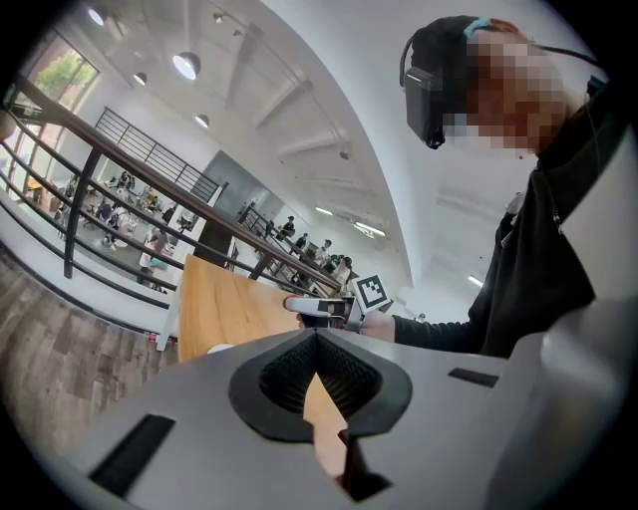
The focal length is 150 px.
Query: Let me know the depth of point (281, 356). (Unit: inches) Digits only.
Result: 2.9
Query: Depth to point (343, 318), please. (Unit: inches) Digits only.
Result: 10.2
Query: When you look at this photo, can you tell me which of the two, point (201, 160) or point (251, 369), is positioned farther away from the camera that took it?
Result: point (201, 160)
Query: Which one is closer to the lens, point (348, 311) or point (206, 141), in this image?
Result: point (348, 311)
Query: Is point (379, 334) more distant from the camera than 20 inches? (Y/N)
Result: N.
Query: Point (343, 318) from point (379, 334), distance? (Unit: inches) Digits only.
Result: 3.2
